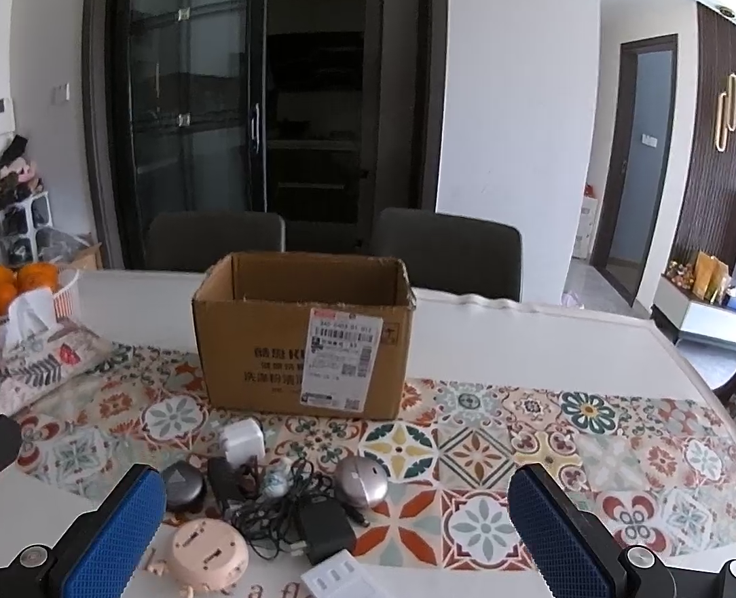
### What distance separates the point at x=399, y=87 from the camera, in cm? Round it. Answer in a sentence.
Measured from the camera, the point at x=399, y=87 is 161 cm away.

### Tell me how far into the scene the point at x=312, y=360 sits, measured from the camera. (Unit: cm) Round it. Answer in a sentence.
Measured from the camera, the point at x=312, y=360 is 45 cm away.

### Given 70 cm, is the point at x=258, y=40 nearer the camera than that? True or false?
false

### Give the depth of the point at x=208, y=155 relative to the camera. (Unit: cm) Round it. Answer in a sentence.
The z-distance from the camera to the point at x=208, y=155 is 168 cm.

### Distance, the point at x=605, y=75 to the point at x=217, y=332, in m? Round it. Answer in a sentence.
As the crow flies, the point at x=605, y=75 to the point at x=217, y=332 is 3.97 m.

